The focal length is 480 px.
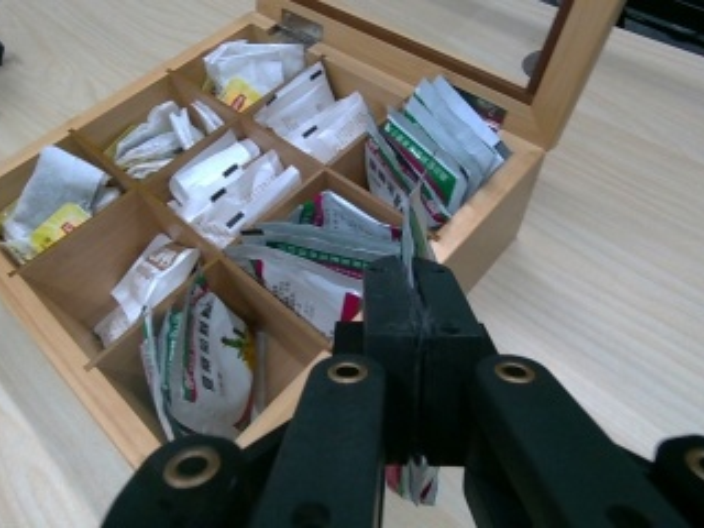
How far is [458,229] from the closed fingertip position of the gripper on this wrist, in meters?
0.114

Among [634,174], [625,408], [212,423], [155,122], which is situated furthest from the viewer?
[634,174]

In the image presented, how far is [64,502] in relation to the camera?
23.8 cm

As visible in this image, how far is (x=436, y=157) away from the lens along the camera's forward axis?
23.2 centimetres

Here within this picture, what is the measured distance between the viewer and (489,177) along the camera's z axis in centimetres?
23.1

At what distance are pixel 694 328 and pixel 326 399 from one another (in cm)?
27.4

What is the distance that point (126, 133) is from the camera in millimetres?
299

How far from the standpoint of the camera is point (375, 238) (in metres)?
0.214

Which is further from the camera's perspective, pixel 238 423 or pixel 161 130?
pixel 161 130

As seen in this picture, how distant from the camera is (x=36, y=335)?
204 millimetres

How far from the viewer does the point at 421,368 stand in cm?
7.9

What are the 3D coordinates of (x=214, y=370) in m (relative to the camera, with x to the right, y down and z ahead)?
(-0.059, 0.046, 0.207)

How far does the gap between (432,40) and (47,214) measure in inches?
13.24

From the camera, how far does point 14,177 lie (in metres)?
0.266

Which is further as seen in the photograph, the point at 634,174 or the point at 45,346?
the point at 634,174

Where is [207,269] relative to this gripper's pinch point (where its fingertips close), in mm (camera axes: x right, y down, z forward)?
(-76, -4, 104)

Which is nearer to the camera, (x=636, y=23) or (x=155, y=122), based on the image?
(x=155, y=122)

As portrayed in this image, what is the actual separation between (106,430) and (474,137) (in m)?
0.199

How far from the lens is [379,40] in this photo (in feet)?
0.920

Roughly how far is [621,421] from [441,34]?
351 mm

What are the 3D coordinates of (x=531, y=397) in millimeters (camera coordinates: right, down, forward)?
(24, 18, 64)

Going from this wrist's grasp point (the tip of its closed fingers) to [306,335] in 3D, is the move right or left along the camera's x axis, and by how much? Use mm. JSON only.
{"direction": "left", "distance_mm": 29}

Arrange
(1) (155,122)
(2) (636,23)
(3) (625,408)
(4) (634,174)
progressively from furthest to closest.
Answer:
1. (2) (636,23)
2. (4) (634,174)
3. (1) (155,122)
4. (3) (625,408)

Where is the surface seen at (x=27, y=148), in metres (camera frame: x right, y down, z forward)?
(-0.183, -0.066, 0.272)

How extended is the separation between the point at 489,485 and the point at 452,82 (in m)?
0.237

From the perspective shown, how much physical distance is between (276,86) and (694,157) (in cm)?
29.1

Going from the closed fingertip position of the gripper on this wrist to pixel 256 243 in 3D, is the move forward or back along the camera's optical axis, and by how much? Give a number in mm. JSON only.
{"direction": "forward", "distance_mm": 105}
